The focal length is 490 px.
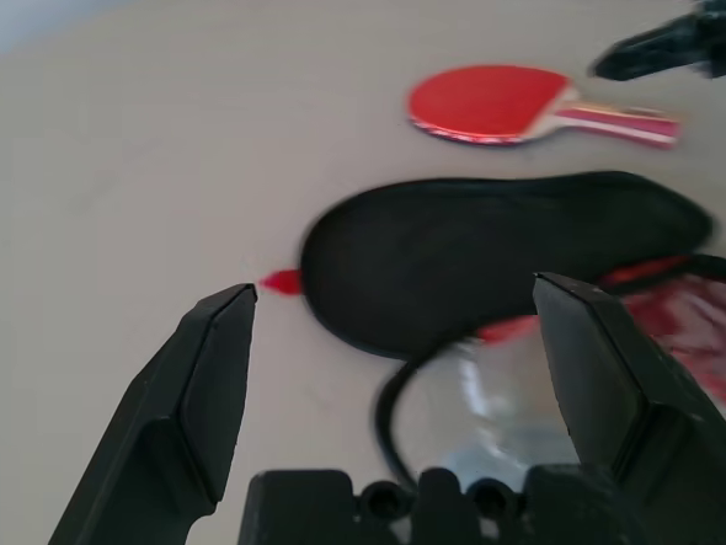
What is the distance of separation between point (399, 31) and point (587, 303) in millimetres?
709

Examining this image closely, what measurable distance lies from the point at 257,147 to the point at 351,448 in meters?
0.345

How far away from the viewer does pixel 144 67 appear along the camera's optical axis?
0.686 meters

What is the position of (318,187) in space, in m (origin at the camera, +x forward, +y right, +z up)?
(0.445, -0.041, 0.078)

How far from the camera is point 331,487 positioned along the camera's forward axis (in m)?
0.063

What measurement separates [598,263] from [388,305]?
0.481ft

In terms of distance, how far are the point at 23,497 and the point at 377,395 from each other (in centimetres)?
19.8

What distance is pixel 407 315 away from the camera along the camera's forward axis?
323mm

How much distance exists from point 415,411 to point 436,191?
0.690 ft

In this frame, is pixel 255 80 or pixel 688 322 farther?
pixel 255 80

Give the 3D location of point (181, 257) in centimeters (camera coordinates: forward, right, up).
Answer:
(38.7, -14.5, 1.2)

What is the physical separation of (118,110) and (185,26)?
0.300 m

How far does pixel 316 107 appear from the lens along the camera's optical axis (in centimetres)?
55.7

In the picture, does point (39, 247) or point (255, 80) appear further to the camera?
point (255, 80)

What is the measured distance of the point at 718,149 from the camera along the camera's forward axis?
1.405ft

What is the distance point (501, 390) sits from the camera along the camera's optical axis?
278 millimetres

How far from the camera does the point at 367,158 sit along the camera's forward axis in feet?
1.558

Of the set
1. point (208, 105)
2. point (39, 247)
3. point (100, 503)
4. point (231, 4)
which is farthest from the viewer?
point (231, 4)

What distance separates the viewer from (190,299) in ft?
1.156

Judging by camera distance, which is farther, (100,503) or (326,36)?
(326,36)

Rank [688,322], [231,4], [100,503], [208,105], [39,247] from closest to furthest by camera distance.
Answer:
[100,503] < [688,322] < [39,247] < [208,105] < [231,4]

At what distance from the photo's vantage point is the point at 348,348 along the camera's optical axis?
312 millimetres

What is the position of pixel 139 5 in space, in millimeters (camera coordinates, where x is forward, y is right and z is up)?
(911, -422, 505)
